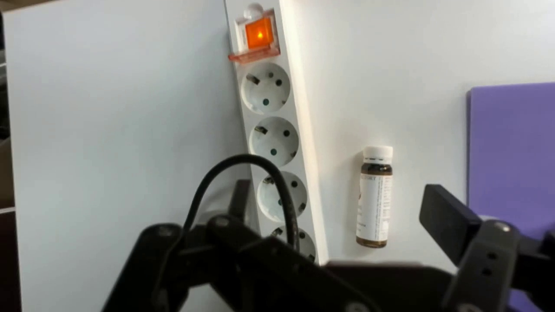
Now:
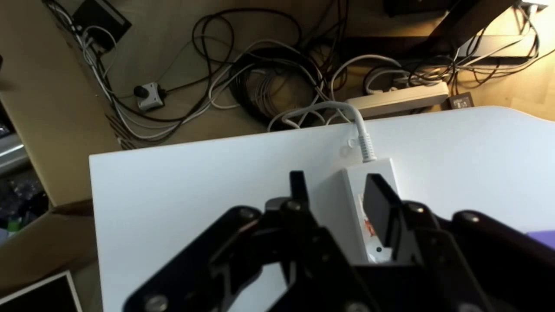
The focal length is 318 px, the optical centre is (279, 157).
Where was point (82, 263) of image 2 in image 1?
hidden
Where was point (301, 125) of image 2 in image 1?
hidden
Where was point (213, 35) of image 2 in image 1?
out of view
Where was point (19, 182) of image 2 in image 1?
hidden
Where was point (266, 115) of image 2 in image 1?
hidden
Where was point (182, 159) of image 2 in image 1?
[83, 14]
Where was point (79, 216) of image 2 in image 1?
hidden
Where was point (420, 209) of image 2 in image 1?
on the gripper
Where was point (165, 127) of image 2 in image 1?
hidden
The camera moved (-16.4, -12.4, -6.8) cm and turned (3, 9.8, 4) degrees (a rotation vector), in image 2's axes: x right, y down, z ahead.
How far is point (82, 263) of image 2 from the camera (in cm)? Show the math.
Match in image 1: hidden, so can't triangulate
Depth by eye ≈ 105.2 cm
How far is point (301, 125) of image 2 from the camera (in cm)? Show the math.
Match in image 1: hidden, so can't triangulate
Depth by eye ≈ 107.7 cm
